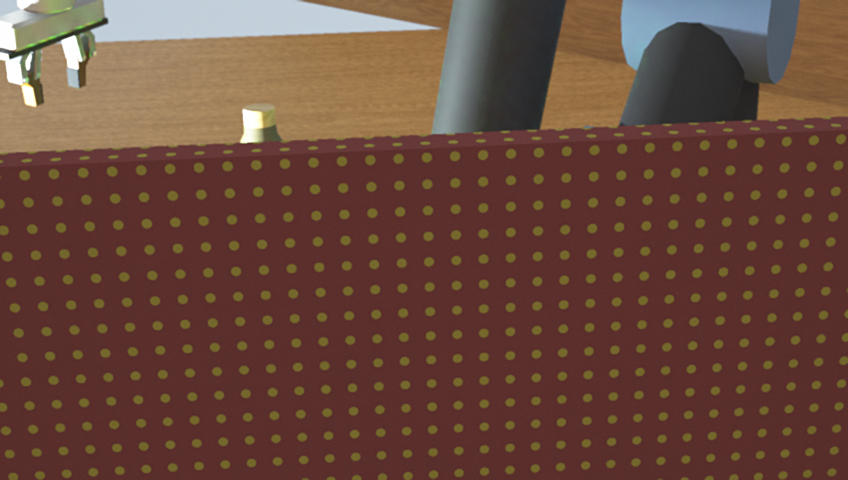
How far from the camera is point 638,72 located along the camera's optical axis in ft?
2.92

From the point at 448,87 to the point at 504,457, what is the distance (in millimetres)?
420

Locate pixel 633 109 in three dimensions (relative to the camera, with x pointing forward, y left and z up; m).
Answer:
(0.871, -0.138, 0.086)

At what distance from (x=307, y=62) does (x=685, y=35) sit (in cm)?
437.5

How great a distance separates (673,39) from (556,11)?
11.4 centimetres

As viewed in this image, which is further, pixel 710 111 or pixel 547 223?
pixel 710 111

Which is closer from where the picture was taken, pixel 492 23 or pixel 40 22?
pixel 492 23

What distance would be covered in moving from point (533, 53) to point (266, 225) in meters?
0.43

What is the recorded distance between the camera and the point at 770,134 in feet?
1.91

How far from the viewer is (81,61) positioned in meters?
1.22

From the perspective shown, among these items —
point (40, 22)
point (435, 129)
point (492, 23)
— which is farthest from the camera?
point (40, 22)

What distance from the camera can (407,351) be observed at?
607 mm

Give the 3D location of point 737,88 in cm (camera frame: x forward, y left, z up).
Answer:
(87.7, -20.8, 10.1)

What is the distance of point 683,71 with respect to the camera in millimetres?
861

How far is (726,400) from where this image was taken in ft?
2.06

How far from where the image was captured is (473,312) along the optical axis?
0.60 meters

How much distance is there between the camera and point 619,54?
5.04 metres

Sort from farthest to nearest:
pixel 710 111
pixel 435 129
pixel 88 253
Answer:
pixel 435 129
pixel 710 111
pixel 88 253

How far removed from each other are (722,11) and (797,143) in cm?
30.0

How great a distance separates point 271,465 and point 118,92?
4.36 metres

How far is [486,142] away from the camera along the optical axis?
0.58 metres

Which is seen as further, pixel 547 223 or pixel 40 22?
pixel 40 22

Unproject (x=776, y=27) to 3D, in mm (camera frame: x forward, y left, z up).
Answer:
(873, -233, 140)
